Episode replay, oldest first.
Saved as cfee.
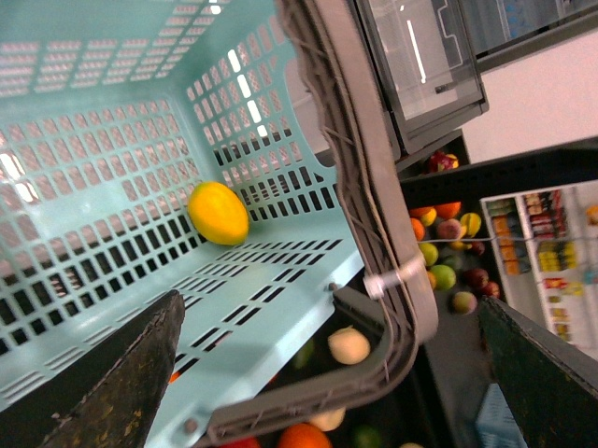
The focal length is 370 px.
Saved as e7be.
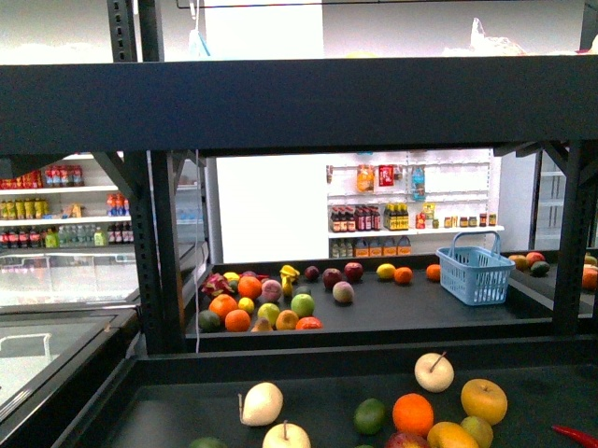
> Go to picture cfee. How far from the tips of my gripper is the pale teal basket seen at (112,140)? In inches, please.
13.6 inches.
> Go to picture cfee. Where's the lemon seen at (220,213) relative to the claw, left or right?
Left.
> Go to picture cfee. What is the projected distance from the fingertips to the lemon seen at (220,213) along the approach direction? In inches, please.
10.6 inches.
